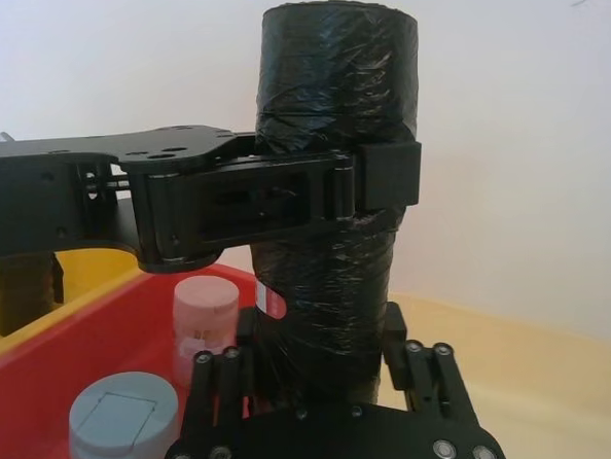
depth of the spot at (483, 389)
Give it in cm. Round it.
About 38 cm.
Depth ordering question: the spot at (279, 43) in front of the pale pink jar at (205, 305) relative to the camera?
yes
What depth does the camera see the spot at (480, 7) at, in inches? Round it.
Approximately 13 in.
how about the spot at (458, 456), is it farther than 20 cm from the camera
no
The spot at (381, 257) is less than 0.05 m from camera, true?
no
